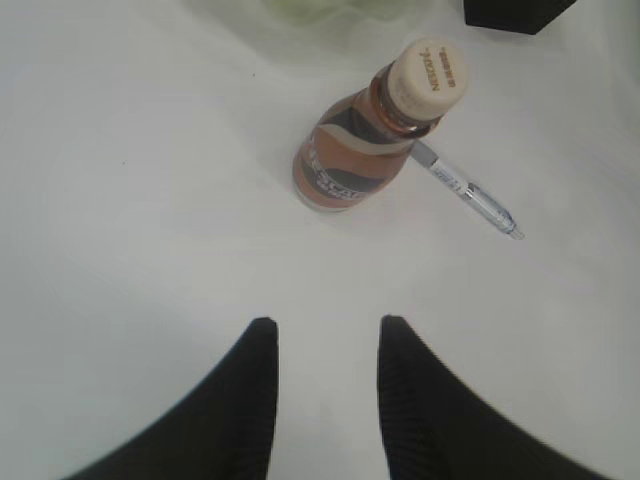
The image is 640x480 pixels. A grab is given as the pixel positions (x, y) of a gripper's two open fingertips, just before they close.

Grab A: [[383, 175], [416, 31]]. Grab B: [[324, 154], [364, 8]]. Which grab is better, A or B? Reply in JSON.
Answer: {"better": "A", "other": "slips"}

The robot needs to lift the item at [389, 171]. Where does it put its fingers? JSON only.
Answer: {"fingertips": [[353, 61], [439, 155]]}

